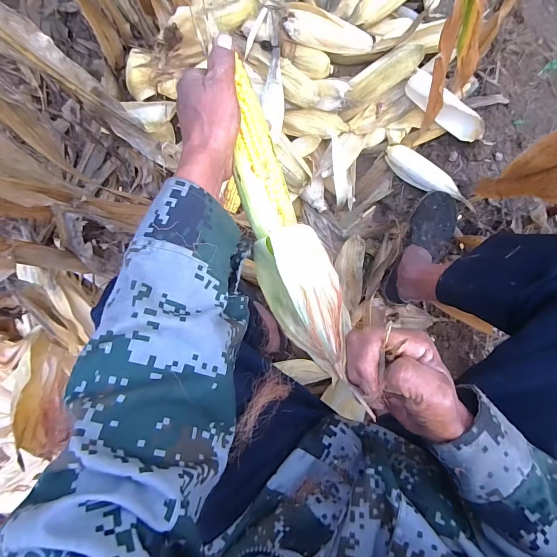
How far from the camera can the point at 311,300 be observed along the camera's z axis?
12.91 inches

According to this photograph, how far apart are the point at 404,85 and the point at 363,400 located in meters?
0.787

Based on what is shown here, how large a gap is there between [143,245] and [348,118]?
684 millimetres

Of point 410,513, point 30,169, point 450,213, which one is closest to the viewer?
point 410,513

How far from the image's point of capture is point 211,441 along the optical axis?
0.299m

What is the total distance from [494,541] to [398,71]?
2.733 ft

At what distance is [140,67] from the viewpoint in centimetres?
81.0

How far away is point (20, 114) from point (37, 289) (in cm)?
30.1

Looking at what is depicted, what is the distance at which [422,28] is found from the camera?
0.768 m

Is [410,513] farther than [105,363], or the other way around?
[410,513]

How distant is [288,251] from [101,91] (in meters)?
0.548

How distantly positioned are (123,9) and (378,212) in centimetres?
75.1

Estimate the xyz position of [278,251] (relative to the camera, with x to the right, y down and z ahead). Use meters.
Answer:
(0.001, -0.027, 0.339)

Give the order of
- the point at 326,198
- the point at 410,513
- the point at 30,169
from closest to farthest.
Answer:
1. the point at 410,513
2. the point at 30,169
3. the point at 326,198

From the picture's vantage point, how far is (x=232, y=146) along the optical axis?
0.352 m

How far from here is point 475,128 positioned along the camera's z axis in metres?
0.744

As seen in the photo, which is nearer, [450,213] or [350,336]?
[350,336]

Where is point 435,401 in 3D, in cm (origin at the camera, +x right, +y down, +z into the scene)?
(12.1, 9.4, 26.0)

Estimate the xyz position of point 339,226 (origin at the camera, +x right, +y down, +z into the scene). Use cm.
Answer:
(15.9, -13.7, 86.7)

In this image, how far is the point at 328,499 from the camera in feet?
1.263

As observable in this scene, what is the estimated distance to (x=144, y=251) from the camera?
11.66 inches

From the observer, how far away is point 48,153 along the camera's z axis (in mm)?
565

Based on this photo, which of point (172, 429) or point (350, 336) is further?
point (350, 336)
